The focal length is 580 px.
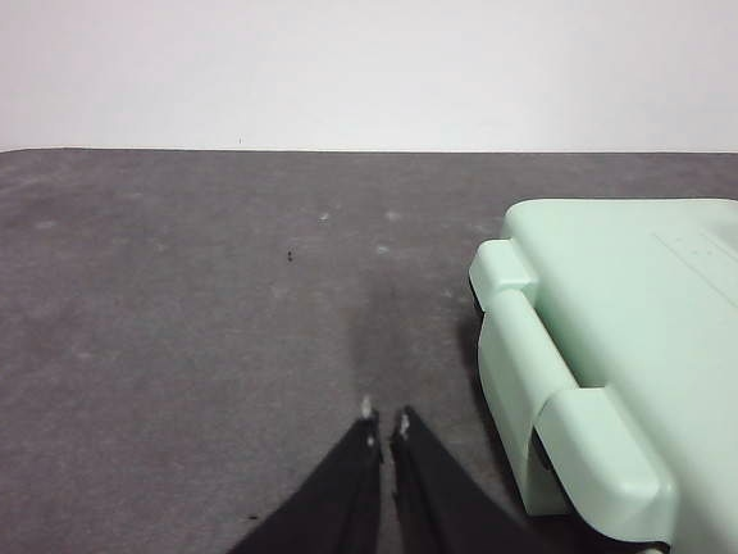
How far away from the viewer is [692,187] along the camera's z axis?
626mm

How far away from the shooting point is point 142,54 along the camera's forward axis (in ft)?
2.085

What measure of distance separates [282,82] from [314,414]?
1.517 ft

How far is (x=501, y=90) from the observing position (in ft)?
2.256

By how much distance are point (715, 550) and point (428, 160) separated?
0.571 m

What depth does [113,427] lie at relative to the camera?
11.68 inches

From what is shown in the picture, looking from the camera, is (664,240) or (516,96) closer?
(664,240)

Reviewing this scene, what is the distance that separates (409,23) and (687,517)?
0.593 m

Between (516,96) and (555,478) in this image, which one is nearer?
(555,478)

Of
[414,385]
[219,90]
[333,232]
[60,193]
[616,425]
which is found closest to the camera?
[616,425]

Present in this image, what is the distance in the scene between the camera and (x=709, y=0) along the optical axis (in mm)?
656

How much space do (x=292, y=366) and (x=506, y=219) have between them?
151 millimetres

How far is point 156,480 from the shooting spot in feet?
0.883

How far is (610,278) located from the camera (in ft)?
0.861

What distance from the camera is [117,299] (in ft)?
1.313

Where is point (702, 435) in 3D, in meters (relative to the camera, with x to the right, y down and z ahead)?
(0.103, 0.049, 0.177)

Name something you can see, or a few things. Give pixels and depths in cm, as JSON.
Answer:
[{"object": "closed grill plate", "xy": [661, 352], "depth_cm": 21.5}]

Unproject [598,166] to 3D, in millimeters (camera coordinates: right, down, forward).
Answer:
(272, -131, 684)
